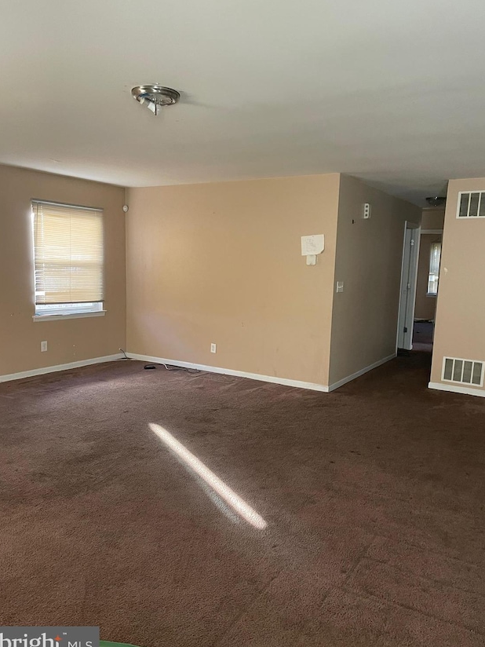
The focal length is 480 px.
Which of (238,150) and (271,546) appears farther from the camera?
(238,150)

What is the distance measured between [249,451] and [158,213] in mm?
3746

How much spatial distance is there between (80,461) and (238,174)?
3300 millimetres

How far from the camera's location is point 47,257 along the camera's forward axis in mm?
5549

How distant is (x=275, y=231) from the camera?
210 inches

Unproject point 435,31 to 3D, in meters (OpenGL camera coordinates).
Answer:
(0.75, 1.14, -1.87)

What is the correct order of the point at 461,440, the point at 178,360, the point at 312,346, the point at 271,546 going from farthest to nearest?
the point at 178,360 > the point at 312,346 > the point at 461,440 > the point at 271,546

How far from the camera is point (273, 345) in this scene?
5483mm

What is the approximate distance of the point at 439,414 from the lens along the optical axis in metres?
4.50

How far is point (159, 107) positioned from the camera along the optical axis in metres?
2.85

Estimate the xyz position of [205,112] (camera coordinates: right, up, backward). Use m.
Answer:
(-0.23, 1.29, -2.93)

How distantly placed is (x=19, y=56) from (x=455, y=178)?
4.20m

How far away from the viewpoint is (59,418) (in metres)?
4.14

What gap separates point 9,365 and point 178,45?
429cm

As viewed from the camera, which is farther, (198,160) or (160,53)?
(198,160)

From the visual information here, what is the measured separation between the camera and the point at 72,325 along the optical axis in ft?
19.4

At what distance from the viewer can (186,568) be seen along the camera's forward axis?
7.16 feet

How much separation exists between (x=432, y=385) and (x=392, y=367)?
1108 mm

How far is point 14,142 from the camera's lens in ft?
12.9

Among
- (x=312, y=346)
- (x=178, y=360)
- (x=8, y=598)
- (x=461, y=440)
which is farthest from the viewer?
(x=178, y=360)

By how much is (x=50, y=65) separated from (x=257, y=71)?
3.31 ft

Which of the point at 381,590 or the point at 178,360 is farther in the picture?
the point at 178,360

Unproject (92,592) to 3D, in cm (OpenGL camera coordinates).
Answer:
(-63, -113, -200)
